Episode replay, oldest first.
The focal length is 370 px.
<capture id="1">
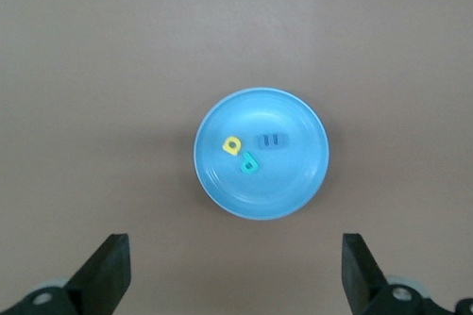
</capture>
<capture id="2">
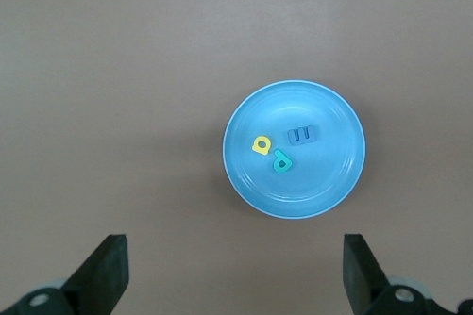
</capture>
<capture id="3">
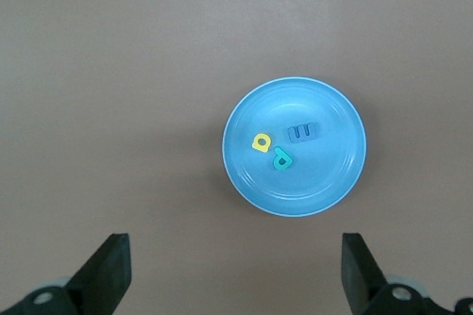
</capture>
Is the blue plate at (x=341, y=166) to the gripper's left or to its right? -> The blue plate at (x=341, y=166)? right.
